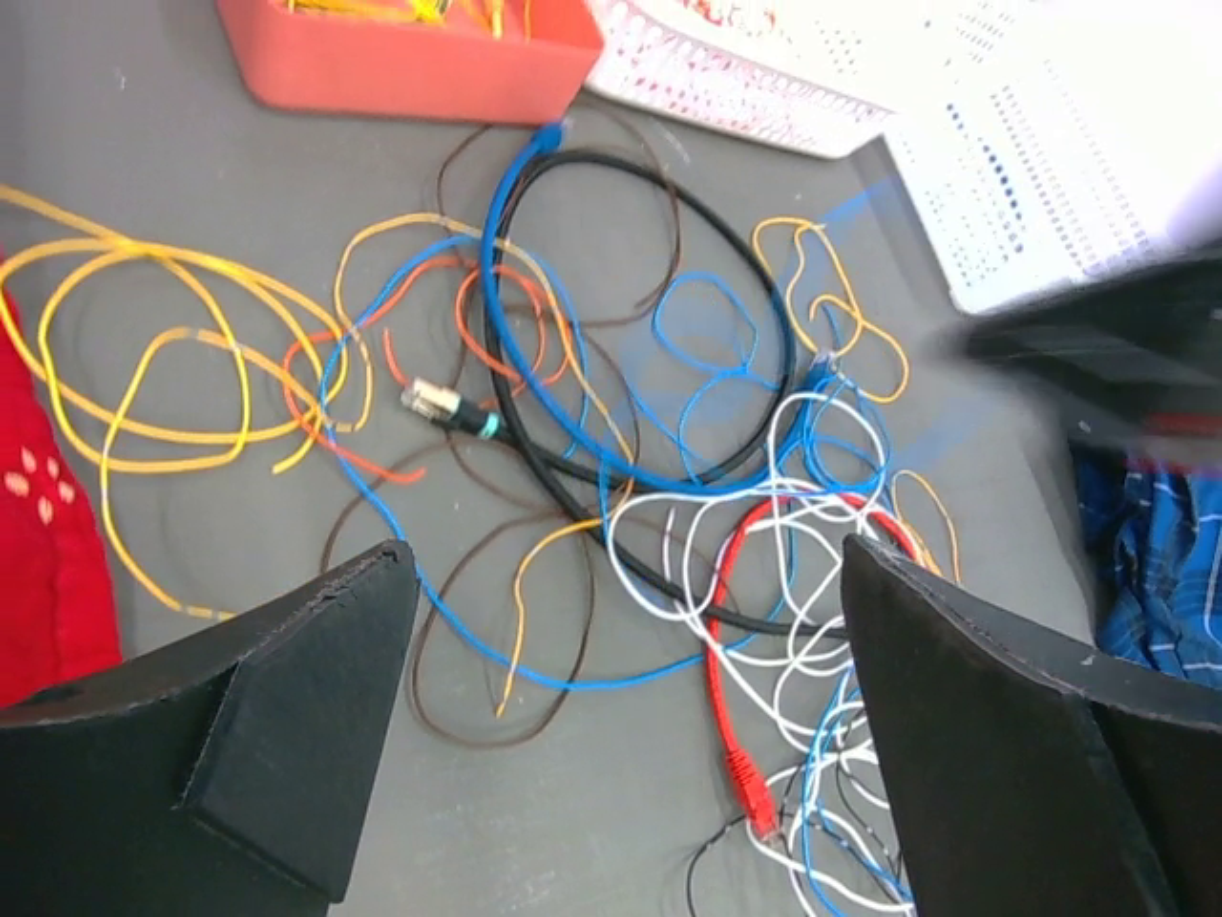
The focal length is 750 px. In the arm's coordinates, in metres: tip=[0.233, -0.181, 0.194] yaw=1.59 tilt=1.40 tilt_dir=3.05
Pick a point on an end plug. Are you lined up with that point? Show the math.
End plug: at (751, 788)
Where the gripper would land if it went straight down: (382, 697)
Gap right in the picture ≈ 0.170 m
Gap up in the picture ≈ -0.026 m
Picture right, in the arm's axes = (cos(yaw), sin(yaw)) = (cos(1.59), sin(1.59)) = (-0.019, 1.000)
Picture up, in the arm's axes = (-sin(yaw), cos(yaw)) = (-1.000, -0.019)
Move = gap right · picture right + gap up · picture up = 0.170 · (-0.019, 1.000) + (-0.026) · (-1.000, -0.019) = (0.023, 0.170) m
Goal = tip + move = (0.233, -0.181) + (0.023, 0.170) = (0.256, -0.011) m
Length of the move = √(0.023² + 0.170²) = 0.172 m
Lined up (within 0.02 m)? 0.172 ≥ 0.02, so no
